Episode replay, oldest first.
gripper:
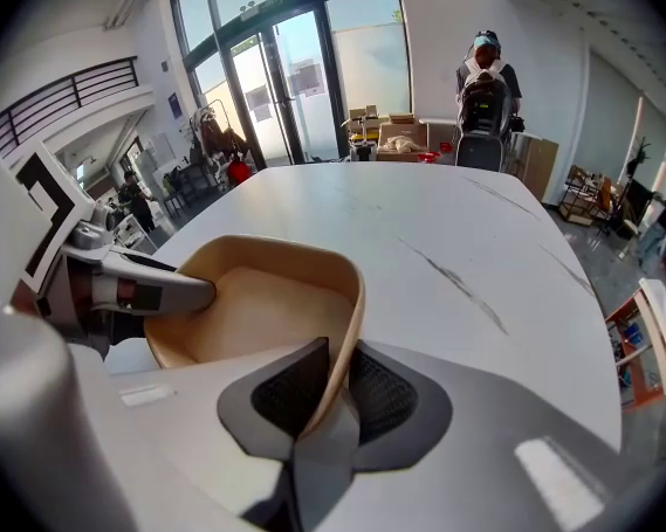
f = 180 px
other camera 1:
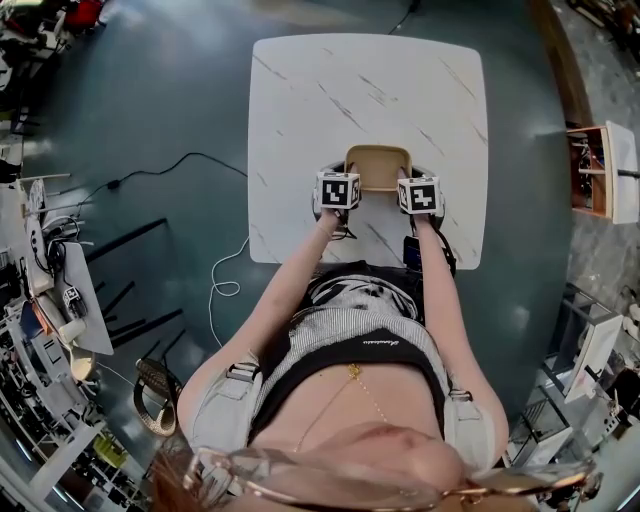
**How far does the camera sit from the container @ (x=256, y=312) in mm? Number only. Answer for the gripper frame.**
124

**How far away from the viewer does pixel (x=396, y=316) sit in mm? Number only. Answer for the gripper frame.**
132

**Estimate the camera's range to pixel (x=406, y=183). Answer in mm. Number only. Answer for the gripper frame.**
272

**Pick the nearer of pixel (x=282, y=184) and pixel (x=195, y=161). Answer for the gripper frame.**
pixel (x=282, y=184)

